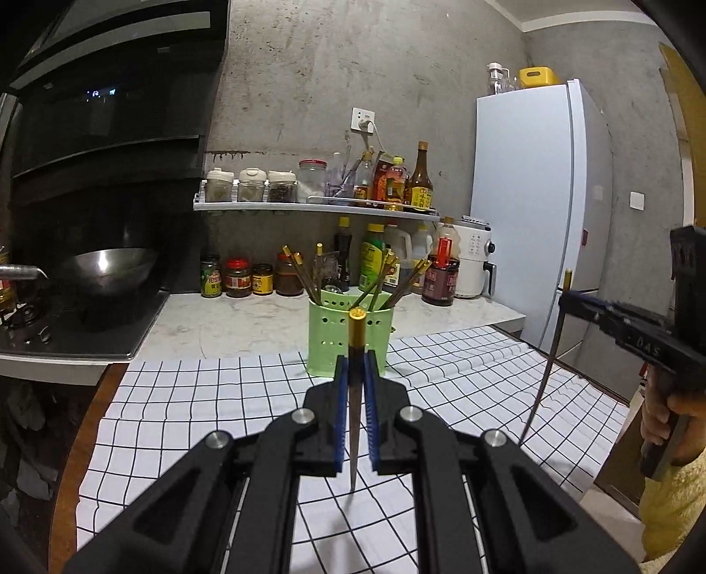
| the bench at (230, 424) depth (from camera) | 12.2 in |
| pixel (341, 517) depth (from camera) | 8.1 in |
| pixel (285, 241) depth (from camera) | 33.6 in |
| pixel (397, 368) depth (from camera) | 19.6 in |
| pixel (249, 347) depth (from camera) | 20.6 in |
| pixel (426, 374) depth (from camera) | 18.5 in |
